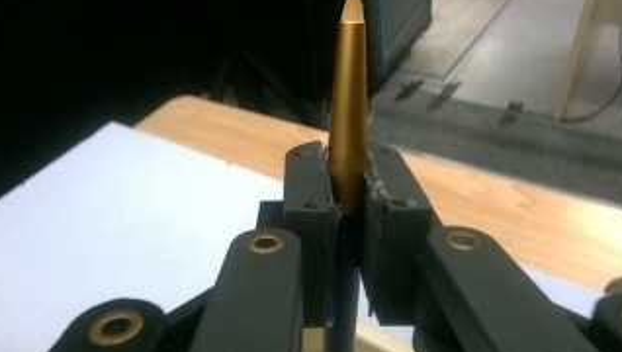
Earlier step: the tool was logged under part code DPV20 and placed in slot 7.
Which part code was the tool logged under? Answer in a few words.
DPV20

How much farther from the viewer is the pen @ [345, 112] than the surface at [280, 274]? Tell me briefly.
Looks like 3.2 centimeters.

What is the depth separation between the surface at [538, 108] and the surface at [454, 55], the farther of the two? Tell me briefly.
About 36.0 centimeters further away.

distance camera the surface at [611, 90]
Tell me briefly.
About 150.6 centimeters.

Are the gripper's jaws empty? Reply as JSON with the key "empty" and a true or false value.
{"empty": false}

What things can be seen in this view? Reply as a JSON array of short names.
["gripper", "gold-tipped pen or brush", "white sheet", "wooden table", "floor"]

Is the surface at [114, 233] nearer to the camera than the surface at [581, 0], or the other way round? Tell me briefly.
The surface at [114, 233], it seems.

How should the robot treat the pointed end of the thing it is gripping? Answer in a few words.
Keep it from hitting anything hard.

